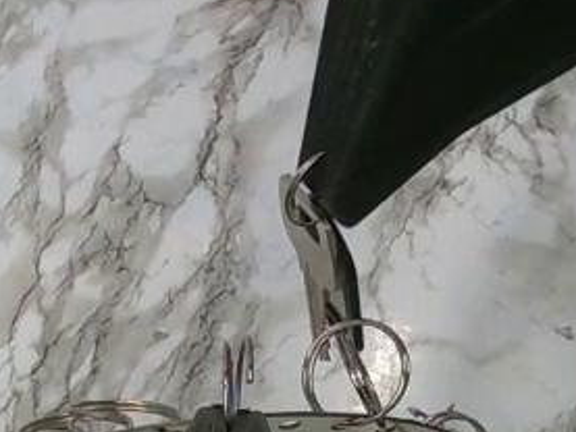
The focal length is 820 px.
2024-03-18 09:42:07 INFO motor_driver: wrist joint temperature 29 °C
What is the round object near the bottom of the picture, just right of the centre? It is a silver-coloured metal ring.
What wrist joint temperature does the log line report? The log line reports a wrist joint temperature of 29 °C.
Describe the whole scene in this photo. A dark, tapering object reaches in from the upper right over a white and grey marble-patterned surface. Silvery metal pieces and several loops hang together below its tip. More metal parts run along the bottom edge of the picture.
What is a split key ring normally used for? It is normally used to hold keys together.
If I'm looking through this camera, how far away is the spot at pixel (354, 119)? around 144 millimetres
